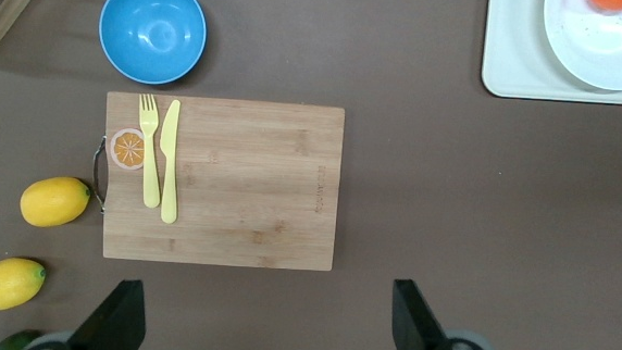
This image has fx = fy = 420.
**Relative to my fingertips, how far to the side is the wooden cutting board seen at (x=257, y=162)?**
left by 1.8 in

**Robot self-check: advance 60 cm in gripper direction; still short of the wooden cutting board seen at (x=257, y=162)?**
no

